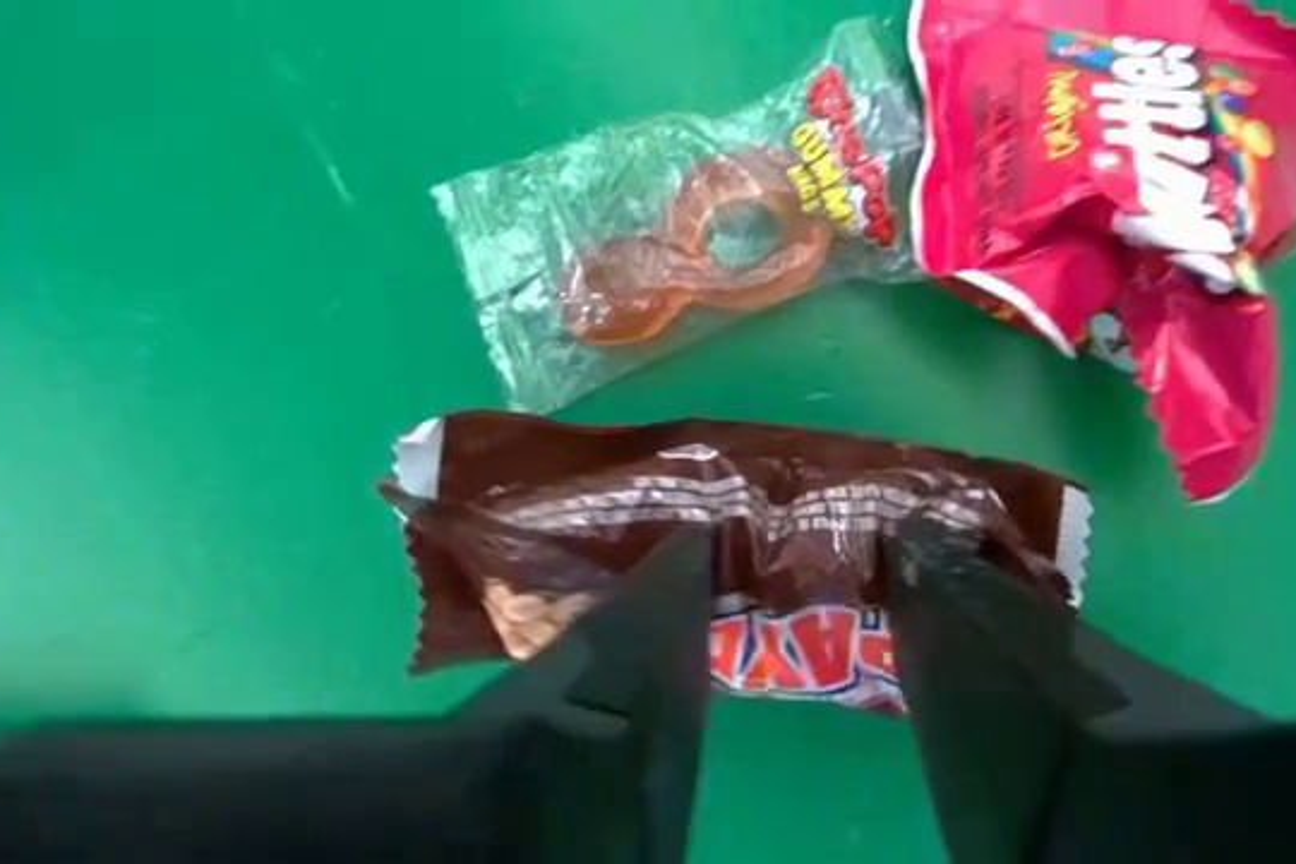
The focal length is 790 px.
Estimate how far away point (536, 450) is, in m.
0.109
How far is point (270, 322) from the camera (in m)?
0.132
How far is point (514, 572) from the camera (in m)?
0.106
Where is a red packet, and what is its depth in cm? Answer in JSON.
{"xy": [1143, 121], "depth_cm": 9.8}
